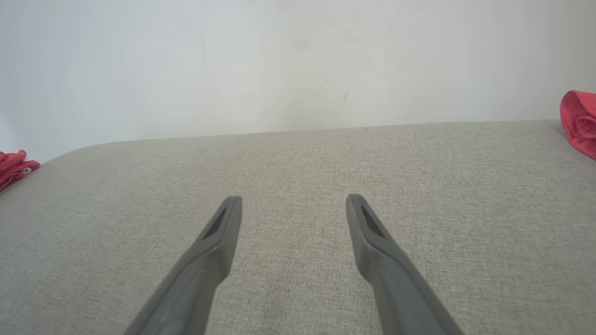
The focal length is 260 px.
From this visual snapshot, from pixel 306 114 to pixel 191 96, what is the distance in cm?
26.1

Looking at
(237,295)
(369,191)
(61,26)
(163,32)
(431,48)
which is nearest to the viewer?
(237,295)

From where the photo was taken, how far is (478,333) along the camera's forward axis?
0.350 ft

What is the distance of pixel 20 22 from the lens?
0.642 meters

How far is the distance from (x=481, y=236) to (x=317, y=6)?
429mm

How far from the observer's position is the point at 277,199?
0.218m

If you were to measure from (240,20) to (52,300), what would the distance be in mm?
482

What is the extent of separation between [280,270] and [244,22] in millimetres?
473

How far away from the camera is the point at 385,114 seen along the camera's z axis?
49.1 centimetres

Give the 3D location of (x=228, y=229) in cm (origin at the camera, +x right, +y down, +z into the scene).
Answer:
(-2.4, 2.1, 8.9)

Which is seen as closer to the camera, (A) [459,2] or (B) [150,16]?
(A) [459,2]

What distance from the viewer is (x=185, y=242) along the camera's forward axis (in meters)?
0.191

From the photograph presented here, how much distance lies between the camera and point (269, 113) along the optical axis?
559mm

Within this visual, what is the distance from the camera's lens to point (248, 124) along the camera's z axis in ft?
1.923

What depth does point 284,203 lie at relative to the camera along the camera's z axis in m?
0.211

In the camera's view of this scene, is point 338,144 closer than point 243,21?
Yes

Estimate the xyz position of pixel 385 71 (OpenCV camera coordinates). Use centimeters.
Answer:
(14.8, -16.2, 46.0)

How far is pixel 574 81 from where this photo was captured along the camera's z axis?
1.252ft

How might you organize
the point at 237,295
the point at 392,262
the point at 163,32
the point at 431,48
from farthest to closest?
the point at 163,32
the point at 431,48
the point at 237,295
the point at 392,262

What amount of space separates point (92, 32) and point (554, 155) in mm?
818

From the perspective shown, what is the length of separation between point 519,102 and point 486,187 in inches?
13.24

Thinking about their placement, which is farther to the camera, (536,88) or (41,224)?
(536,88)

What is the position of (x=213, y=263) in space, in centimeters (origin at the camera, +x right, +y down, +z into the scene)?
(-2.6, 3.0, 7.9)
